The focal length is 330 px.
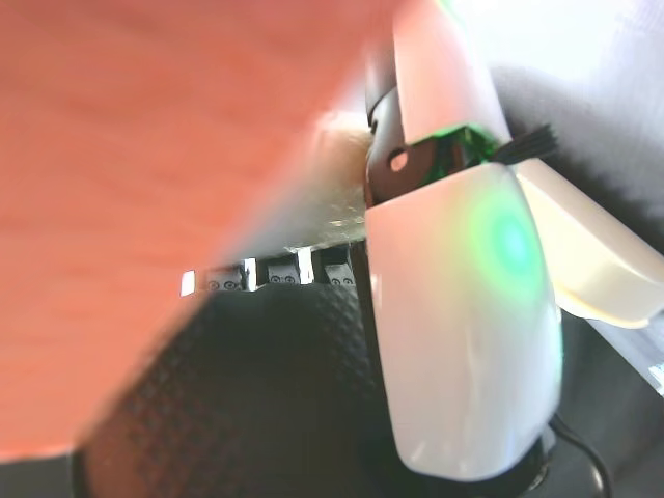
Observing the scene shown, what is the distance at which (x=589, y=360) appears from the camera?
0.57m

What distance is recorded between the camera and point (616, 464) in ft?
1.76

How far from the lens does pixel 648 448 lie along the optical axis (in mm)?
513

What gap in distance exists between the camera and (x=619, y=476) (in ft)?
1.75

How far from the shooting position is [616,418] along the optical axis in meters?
0.54

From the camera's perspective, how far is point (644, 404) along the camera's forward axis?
520 mm

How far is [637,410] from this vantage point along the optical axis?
1.724 ft
